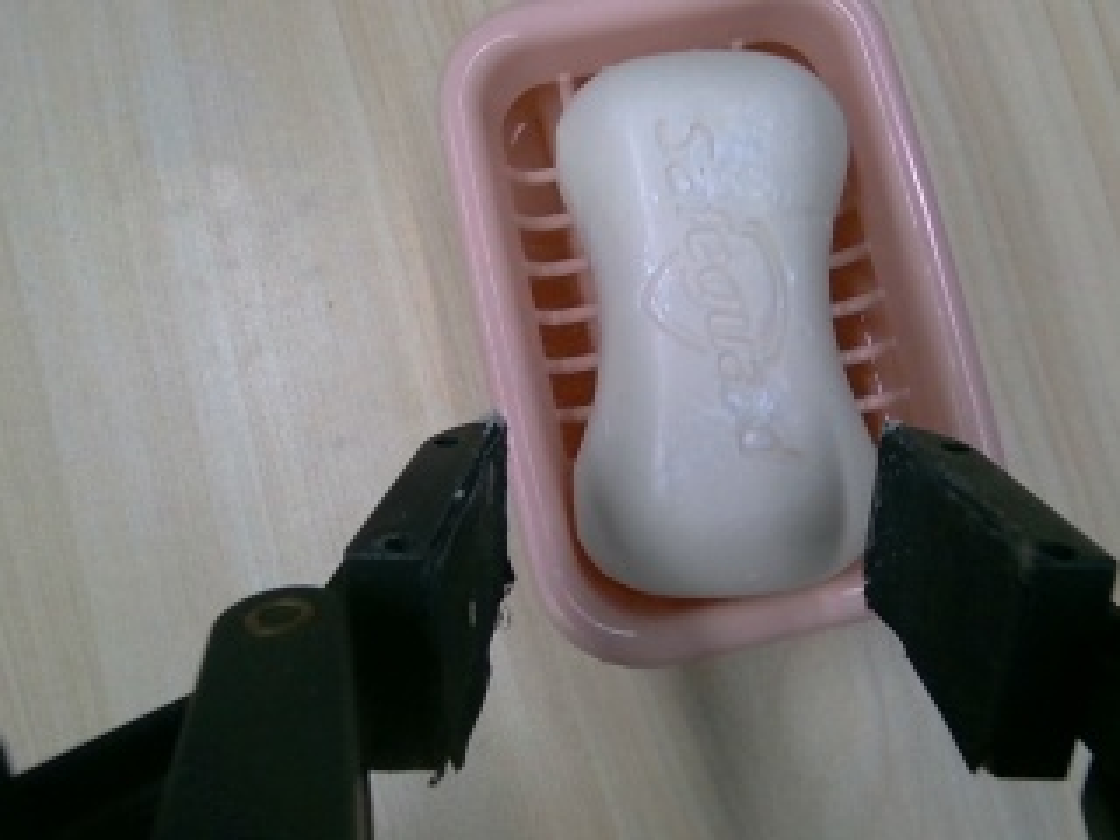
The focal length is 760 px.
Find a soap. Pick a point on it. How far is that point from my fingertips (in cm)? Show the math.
Where the fingertips would meet: at (674, 478), depth ~ 11.2 cm
Soap: at (722, 316), depth ~ 11.7 cm
Ahead = object depth - fingertip depth = 11.7 - 11.2 = 0.5 cm
Right of the fingertips ~ 0.8 cm
Down from the fingertips ~ -2.4 cm
Straight-line distance = sqrt(ahead**2 + right**2 + down**2) = sqrt(0.5**2 + 0.8**2 + (-2.4)**2) = 2.6 cm
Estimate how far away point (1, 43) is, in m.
0.171
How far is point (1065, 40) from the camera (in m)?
0.172
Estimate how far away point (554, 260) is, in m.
0.134
